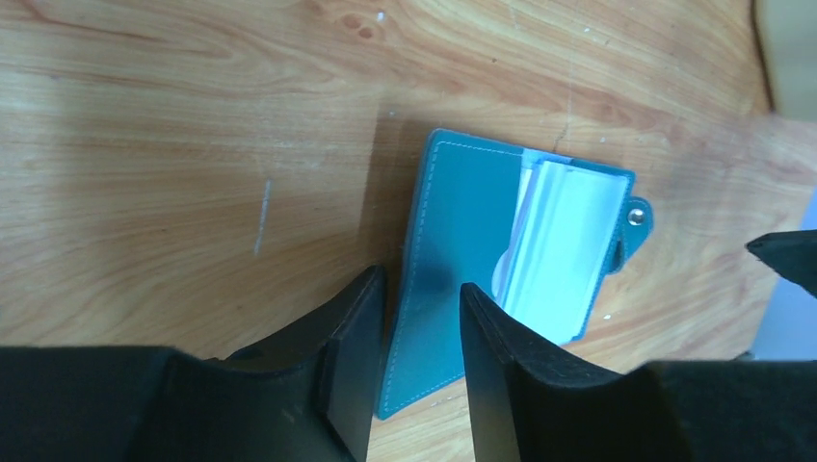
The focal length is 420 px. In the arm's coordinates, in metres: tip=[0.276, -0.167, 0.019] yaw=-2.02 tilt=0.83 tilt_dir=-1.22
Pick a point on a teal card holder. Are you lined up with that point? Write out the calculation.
Teal card holder: at (532, 223)
Where the gripper would land if it went straight down: (414, 286)
Error right in the picture ≈ 0.068 m
Error up in the picture ≈ 0.012 m
Picture right, in the arm's axes = (cos(yaw), sin(yaw)) = (cos(-2.02), sin(-2.02)) = (-0.434, -0.901)
Picture up, in the arm's axes = (-sin(yaw), cos(yaw)) = (0.901, -0.434)
Move = error right · picture right + error up · picture up = 0.068 · (-0.434, -0.901) + 0.012 · (0.901, -0.434) = (-0.019, -0.066) m
Goal = tip + move = (0.276, -0.167) + (-0.019, -0.066) = (0.257, -0.233) m
Distance to move = √((-0.019)² + (-0.066)²) = 0.069 m
Lined up (within 0.02 m)? 0.069 ≥ 0.02, so no
